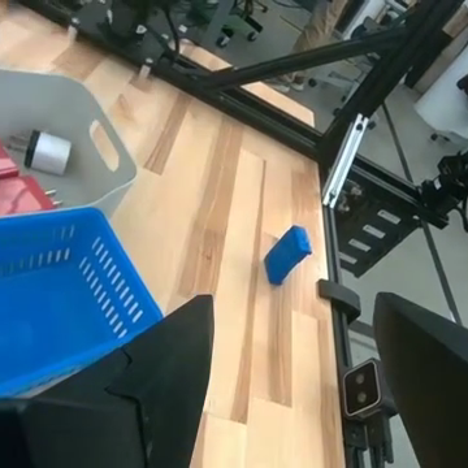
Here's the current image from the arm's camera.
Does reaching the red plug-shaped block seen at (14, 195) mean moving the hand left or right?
Left
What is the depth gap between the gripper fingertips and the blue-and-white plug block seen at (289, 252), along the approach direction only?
Around 31.8 cm
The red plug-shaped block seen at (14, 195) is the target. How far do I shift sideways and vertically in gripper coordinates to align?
20.8 cm to the left, 2.7 cm down
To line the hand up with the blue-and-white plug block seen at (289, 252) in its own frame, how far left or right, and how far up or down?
1.8 cm to the right, 11.2 cm down
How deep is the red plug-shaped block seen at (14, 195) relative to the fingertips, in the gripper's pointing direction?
Around 22.8 cm
